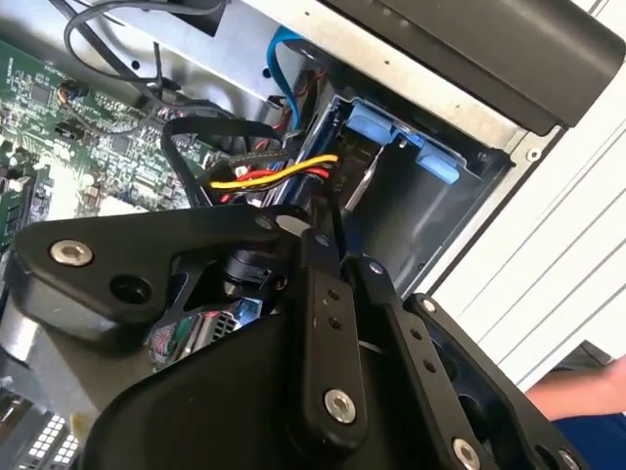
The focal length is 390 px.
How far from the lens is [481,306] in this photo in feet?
1.238

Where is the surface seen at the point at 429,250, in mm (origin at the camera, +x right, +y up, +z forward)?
(52, -7, 171)

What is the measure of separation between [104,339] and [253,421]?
0.030m

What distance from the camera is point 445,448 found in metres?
0.063

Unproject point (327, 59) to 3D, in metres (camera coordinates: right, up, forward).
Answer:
(0.005, 0.064, 0.140)

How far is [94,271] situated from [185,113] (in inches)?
8.74

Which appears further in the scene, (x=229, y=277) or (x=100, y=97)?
(x=100, y=97)

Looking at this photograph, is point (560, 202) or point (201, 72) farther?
point (560, 202)

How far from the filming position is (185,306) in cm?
10.0

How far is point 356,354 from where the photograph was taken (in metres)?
0.078

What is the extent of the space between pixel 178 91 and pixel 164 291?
0.236 m

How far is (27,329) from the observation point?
0.218ft

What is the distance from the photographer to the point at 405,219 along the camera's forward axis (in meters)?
0.207

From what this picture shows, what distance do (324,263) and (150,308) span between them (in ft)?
0.168

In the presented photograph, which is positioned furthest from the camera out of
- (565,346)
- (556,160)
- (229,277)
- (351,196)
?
(565,346)

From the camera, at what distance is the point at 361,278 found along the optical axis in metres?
0.113

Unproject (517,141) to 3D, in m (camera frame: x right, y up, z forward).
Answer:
(0.069, 0.031, 0.130)

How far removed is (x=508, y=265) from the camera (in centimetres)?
35.5

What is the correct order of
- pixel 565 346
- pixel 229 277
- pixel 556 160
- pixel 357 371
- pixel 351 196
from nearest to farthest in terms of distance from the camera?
pixel 357 371
pixel 229 277
pixel 351 196
pixel 556 160
pixel 565 346

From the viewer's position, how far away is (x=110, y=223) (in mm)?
81

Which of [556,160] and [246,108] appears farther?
[556,160]

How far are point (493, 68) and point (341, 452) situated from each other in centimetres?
11.6

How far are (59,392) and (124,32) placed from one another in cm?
26.7
